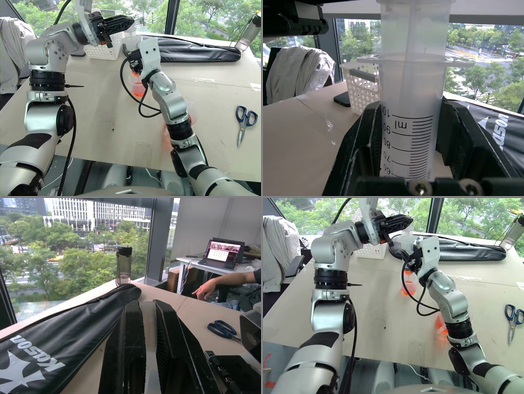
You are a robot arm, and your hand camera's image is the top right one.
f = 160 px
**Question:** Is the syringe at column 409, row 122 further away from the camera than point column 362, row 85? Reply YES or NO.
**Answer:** NO

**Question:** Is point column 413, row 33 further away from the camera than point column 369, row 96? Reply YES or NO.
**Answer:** NO

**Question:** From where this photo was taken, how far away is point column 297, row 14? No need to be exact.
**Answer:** ~8 centimeters

